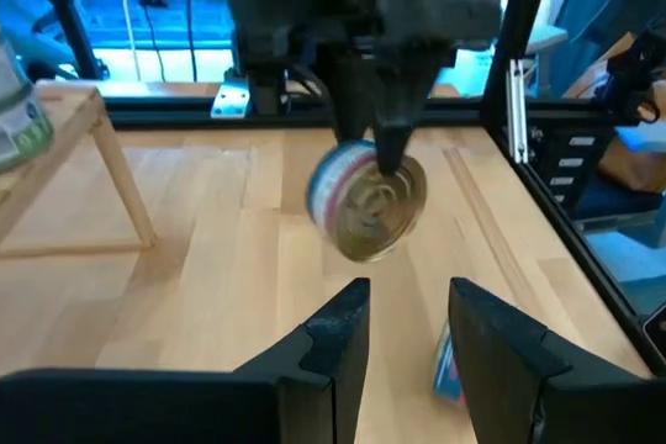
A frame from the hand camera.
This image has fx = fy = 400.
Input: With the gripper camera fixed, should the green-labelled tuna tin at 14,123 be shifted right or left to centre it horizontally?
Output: right
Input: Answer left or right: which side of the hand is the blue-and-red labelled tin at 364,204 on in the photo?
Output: left
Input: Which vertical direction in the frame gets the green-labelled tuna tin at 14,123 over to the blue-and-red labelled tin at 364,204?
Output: down
